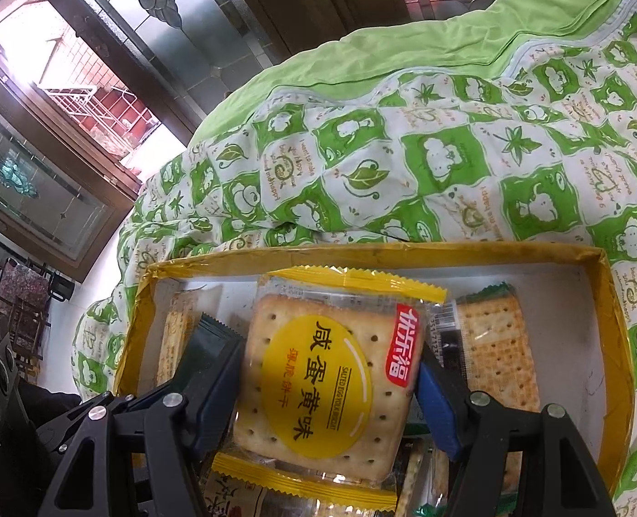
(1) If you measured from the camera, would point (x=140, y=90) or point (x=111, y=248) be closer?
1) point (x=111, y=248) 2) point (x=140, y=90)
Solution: 2
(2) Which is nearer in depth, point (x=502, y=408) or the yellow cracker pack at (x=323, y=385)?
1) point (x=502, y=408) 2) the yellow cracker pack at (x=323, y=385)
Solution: 1
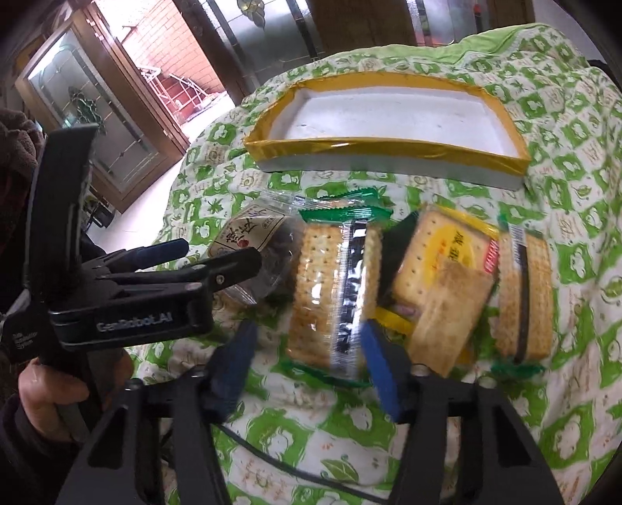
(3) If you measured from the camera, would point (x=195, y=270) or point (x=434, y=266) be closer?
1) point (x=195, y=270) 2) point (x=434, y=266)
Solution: 1
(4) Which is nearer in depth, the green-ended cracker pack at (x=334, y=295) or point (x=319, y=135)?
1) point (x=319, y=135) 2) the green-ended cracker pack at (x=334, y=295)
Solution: 2
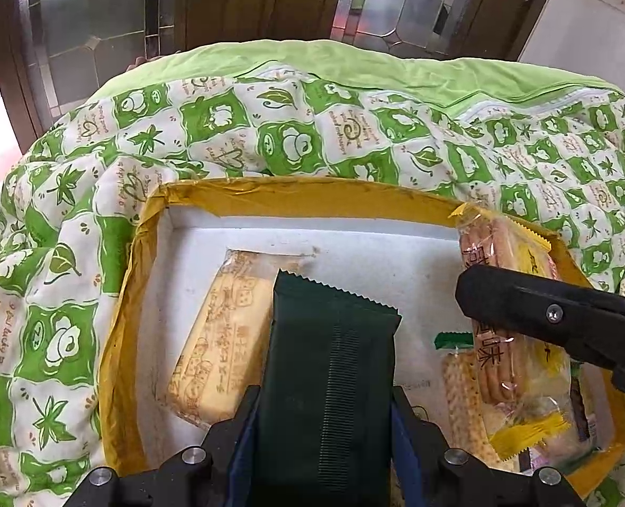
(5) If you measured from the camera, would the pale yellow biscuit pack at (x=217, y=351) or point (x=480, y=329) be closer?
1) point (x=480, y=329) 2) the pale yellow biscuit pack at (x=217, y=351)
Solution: 1
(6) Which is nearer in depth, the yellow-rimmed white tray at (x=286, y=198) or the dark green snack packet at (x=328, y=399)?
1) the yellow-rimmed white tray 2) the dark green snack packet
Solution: 2
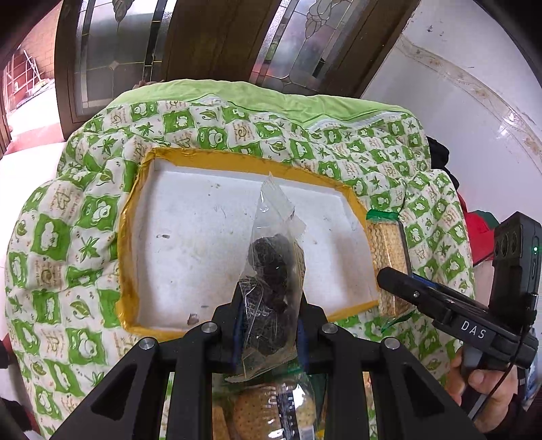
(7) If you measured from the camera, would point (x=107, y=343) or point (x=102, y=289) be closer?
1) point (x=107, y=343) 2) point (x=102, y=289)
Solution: 1
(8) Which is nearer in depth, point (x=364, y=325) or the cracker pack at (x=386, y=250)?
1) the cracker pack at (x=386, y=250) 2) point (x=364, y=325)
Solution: 1
